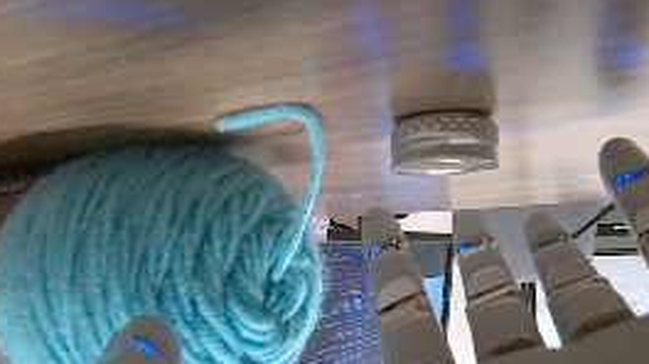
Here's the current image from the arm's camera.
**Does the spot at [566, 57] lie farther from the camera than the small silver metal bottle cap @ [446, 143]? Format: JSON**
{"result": false}

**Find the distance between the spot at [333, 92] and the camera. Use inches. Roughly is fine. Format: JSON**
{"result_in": 6}

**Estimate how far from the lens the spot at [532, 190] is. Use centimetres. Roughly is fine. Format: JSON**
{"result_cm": 45}

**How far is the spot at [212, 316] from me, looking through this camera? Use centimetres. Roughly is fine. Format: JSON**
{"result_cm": 18}

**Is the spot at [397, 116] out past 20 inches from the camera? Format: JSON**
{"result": false}

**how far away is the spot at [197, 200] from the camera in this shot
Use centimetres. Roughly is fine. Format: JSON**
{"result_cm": 19}

